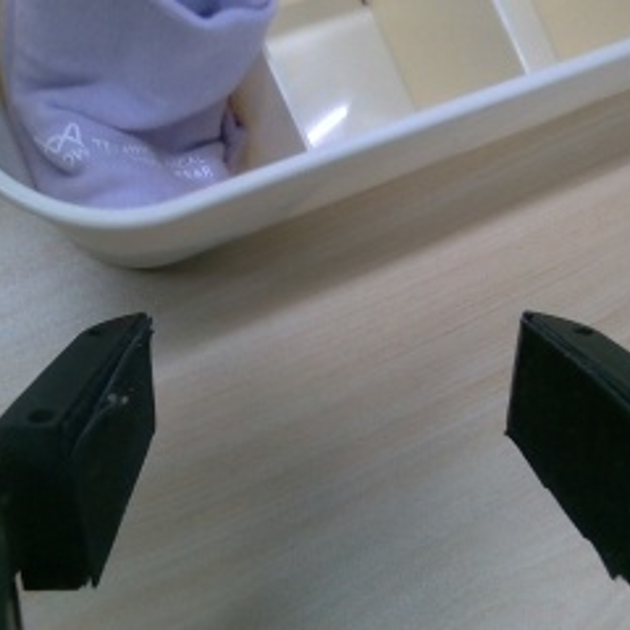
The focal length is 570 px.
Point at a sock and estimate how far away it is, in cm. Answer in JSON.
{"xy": [116, 90], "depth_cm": 12.5}
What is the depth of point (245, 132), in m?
0.15
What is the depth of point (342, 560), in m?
0.17
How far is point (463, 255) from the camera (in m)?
0.18
